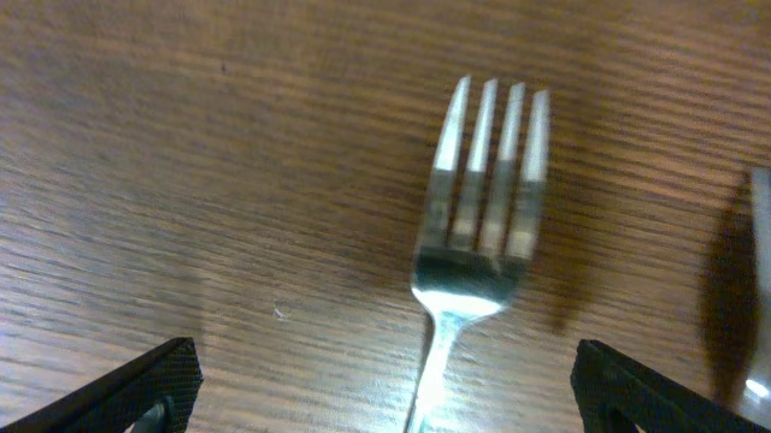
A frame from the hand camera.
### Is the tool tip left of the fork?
Yes

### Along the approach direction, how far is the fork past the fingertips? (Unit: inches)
0.5 inches

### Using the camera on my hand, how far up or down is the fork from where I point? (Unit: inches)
Up by 0.6 inches

